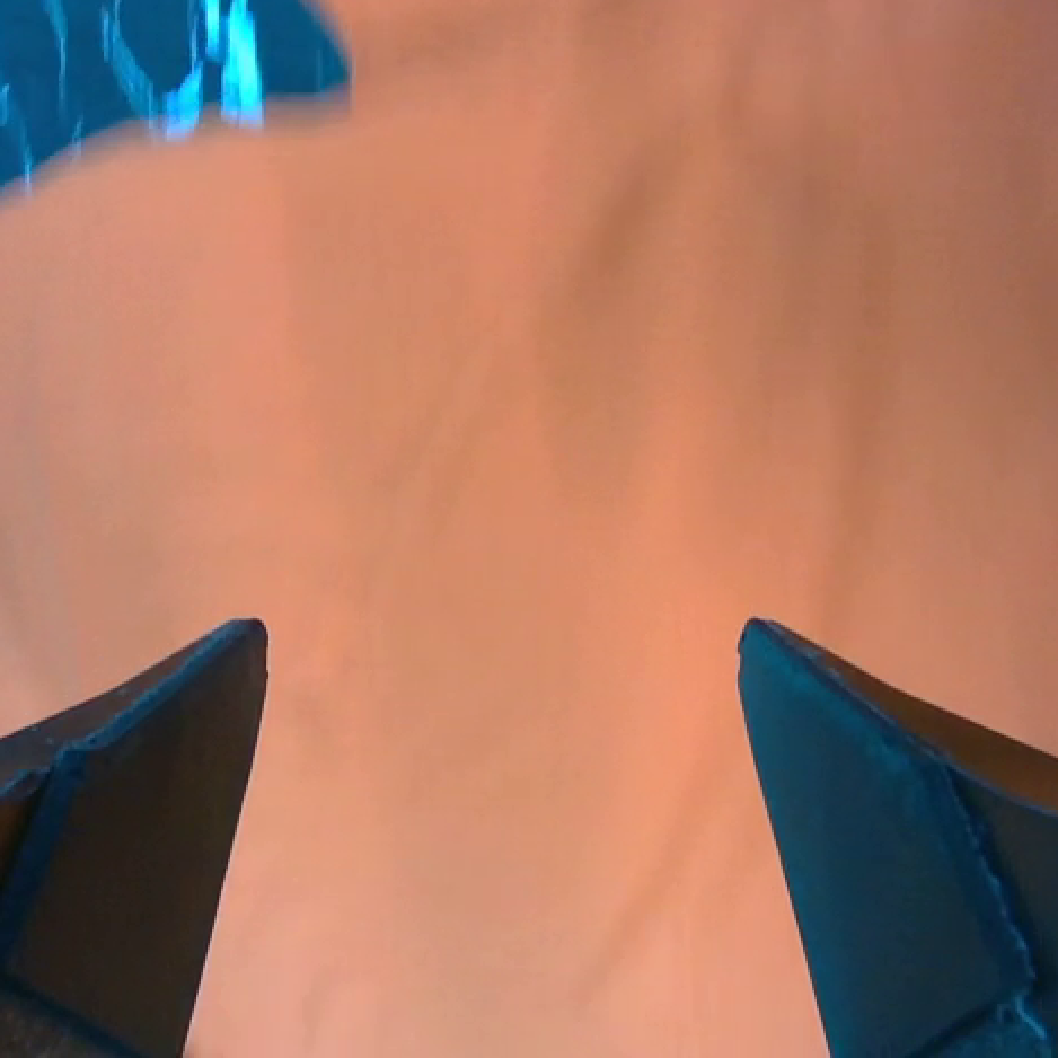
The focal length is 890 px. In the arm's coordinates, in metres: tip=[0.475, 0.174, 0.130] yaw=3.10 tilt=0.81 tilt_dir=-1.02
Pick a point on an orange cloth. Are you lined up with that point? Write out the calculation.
Orange cloth: at (673, 307)
Going straight down, the gripper lands at: (710, 514)
Offset right in the picture ≈ -0.012 m
Offset up in the picture ≈ 0.057 m
Picture right, in the arm's axes = (cos(yaw), sin(yaw)) = (cos(3.10), sin(3.10)) = (-0.999, 0.042)
Picture up, in the arm's axes = (-sin(yaw), cos(yaw)) = (-0.042, -0.999)
Move = offset right · picture right + offset up · picture up = -0.012 · (-0.999, 0.042) + 0.057 · (-0.042, -0.999) = (0.010, -0.057) m
Goal = tip + move = (0.475, 0.174) + (0.010, -0.057) = (0.485, 0.117) m
Distance to move = √(0.010² + (-0.057)²) = 0.058 m
Lined up (within 0.02 m)? 0.058 ≥ 0.02, so no
